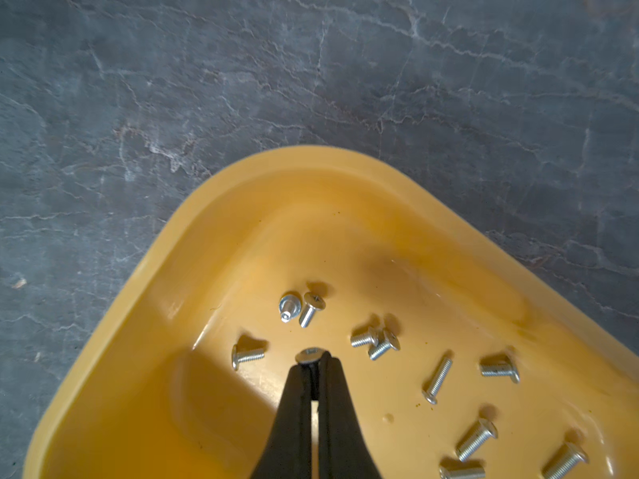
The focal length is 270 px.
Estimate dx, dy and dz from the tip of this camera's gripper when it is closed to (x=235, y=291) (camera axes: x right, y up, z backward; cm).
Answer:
(-4.3, 2.3, -4.5)

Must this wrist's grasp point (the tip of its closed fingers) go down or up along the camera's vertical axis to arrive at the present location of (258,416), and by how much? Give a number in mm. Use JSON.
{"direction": "down", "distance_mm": 42}

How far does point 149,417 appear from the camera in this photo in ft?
0.42

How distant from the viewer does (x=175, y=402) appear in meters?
0.14

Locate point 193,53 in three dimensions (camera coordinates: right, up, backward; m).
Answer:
(-0.066, 0.091, -0.136)

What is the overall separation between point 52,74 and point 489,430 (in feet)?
0.94

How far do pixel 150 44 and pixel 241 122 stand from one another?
0.06 meters

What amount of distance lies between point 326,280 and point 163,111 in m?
0.12

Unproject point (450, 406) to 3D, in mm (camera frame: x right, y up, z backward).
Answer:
(69, -83, -147)

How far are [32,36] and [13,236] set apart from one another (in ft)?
0.33

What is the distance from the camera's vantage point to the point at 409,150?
0.14m

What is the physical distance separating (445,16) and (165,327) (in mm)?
201

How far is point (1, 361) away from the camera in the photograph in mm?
150

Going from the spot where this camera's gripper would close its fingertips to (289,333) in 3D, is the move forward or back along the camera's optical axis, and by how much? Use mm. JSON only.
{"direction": "forward", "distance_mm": 47}

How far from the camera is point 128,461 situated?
0.373 ft

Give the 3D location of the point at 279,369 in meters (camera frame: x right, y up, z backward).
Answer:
(-0.022, -0.065, -0.145)

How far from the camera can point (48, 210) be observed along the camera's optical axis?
0.469 ft

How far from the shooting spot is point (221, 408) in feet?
0.48

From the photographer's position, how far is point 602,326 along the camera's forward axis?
0.484 feet

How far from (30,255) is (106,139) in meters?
0.07

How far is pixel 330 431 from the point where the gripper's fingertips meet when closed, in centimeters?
2.9

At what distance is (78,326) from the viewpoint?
14.8 centimetres
